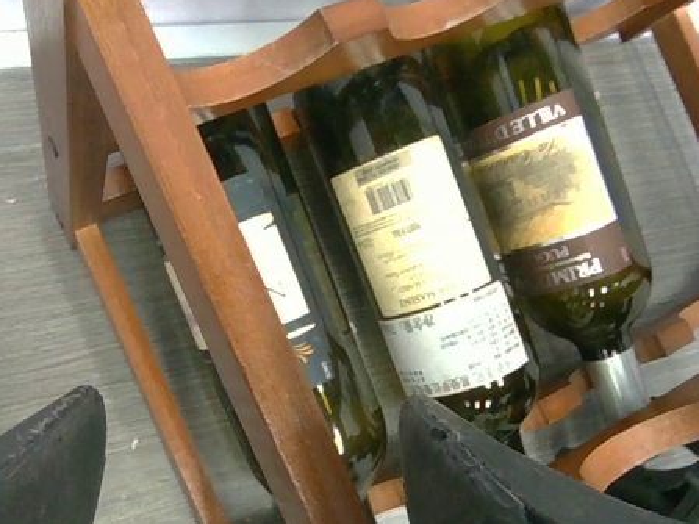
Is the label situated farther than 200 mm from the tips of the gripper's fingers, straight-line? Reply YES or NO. YES
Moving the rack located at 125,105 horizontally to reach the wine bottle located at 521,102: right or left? right
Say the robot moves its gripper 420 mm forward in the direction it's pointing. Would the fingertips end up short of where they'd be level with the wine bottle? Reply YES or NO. NO
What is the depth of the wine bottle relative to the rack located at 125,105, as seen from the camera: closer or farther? farther
